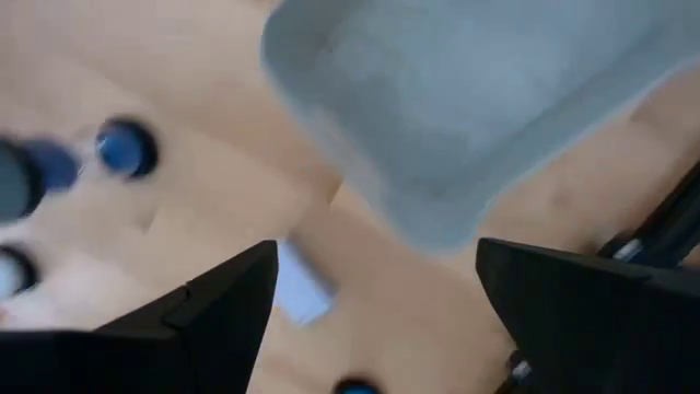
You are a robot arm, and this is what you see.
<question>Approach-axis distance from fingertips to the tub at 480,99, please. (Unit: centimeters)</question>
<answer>13.4</answer>
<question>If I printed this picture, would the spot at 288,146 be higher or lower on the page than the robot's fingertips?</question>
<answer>higher</answer>
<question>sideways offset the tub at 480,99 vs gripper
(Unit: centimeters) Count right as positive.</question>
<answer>7.2</answer>
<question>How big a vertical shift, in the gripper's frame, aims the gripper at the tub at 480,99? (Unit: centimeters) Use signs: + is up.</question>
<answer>3.5</answer>
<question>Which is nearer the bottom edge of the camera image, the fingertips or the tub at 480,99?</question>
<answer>the fingertips</answer>
